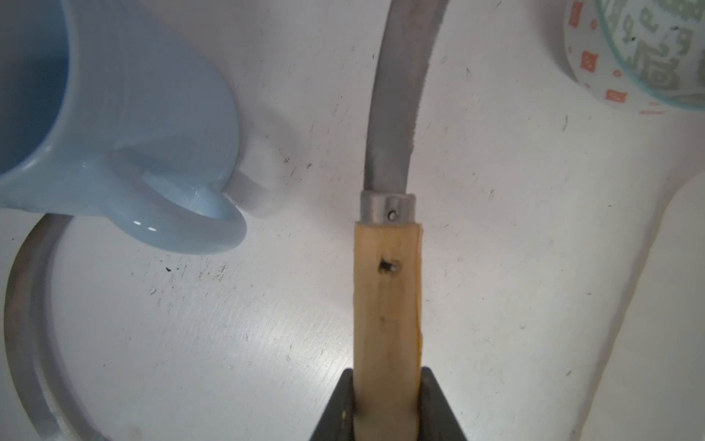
- From the camera, how far is the spot at pixel [660, 376]? Give it in inches. Roughly is fine.
- Around 6 inches.
- For the log: distance between the spot at pixel [654, 292] and the spot at pixel [248, 329]? Give it in inches. Roughly is fine.
- Around 11 inches.
- Find the distance between the spot at pixel [549, 83] and the spot at pixel [478, 32]. Give it in inches. Roughly is fine.
- Around 2 inches.
- Tell me the distance from the camera to the spot at pixel [453, 292]. Give it in inches. Roughly is fine.
- Around 7 inches.
- Report the point-to-point distance between the spot at pixel [549, 241] and the spot at pixel [660, 376]. Give it in inches. Roughly is fine.
- Around 4 inches.
- please estimate depth for the spot at pixel [549, 83]
Give it in inches. Roughly is fine.
- Around 6 inches.
